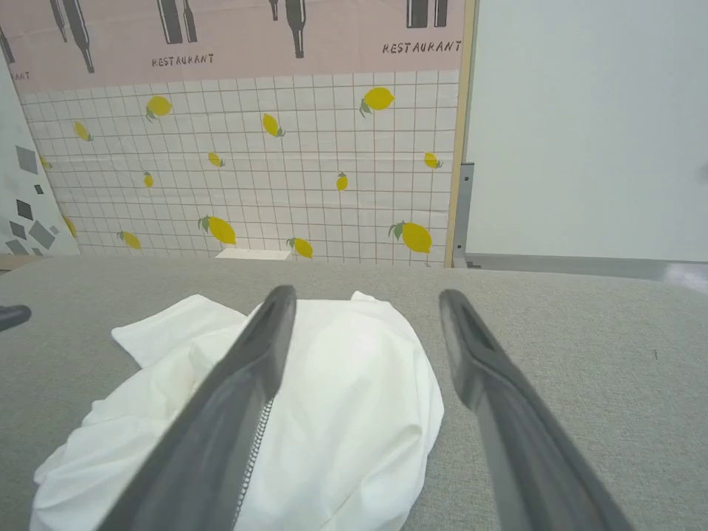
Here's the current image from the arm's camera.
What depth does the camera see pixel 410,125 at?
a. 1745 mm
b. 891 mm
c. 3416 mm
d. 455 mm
b

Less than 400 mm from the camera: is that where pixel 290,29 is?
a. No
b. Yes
a

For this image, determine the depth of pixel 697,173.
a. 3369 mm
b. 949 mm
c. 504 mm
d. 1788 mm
b

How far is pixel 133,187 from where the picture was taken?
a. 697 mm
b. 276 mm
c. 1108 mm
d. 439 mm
c

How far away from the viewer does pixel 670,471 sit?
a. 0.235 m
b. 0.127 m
a

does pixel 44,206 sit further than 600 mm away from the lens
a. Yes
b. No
a

